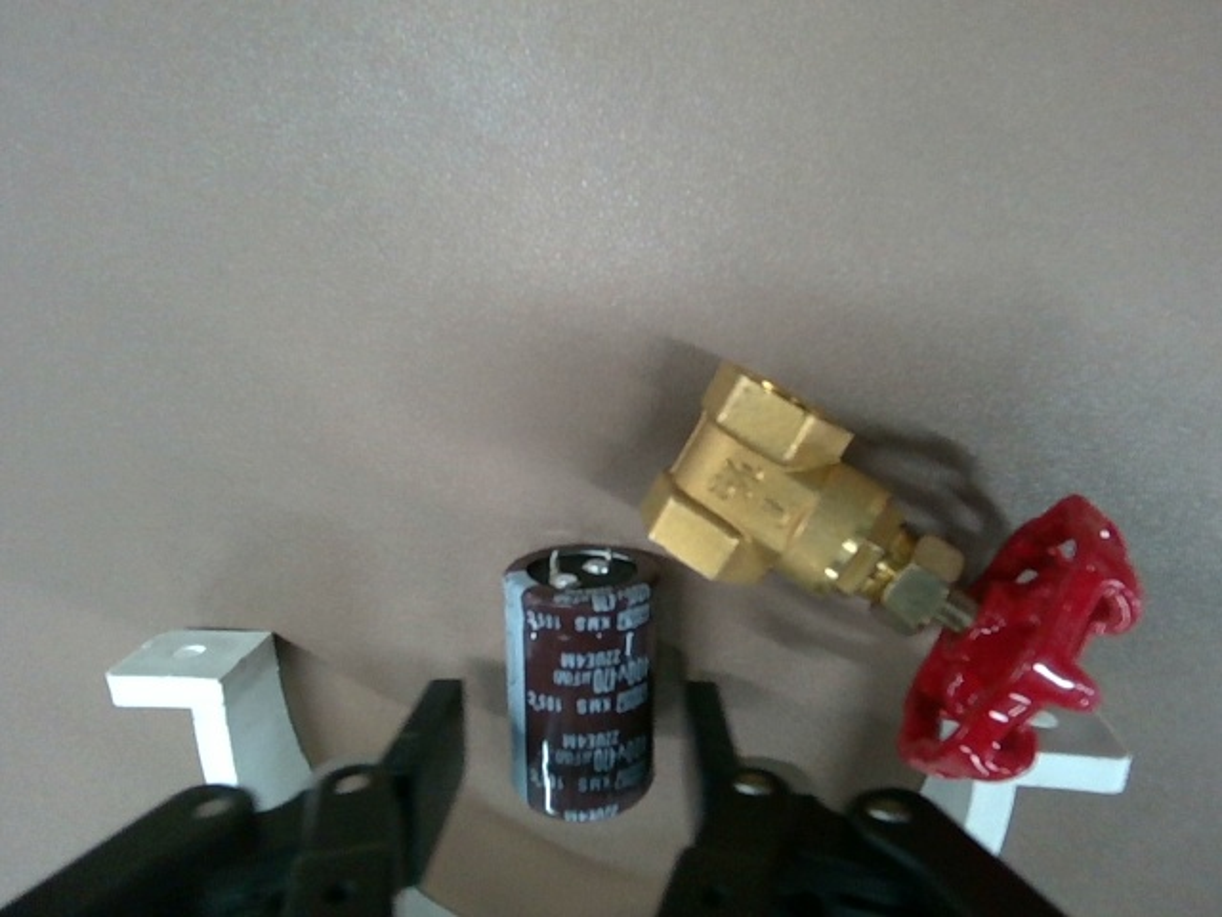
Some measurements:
> What's the camera depth reading for the brass valve? Report lengths in meters. Tell me briefly.
Seen from the camera, the brass valve lies at a depth of 0.127 m.
> Measure longest side of the dark brown capacitor. Report lengths in meters. Tell me briefly.
The longest side of the dark brown capacitor is approximately 0.052 m.
> The dark brown capacitor: how wide? Report lengths in meters. Tell me briefly.
The dark brown capacitor is roughly 0.028 m across.
